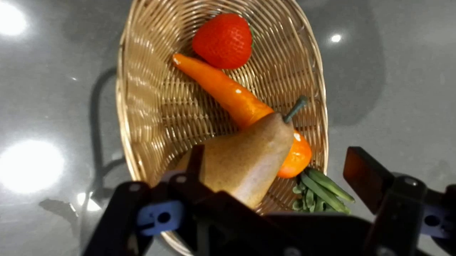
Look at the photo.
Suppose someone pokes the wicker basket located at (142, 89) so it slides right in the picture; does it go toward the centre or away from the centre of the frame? Toward the centre
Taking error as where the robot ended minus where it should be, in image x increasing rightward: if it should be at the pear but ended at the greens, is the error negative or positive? Positive
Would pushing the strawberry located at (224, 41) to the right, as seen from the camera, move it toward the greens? Yes
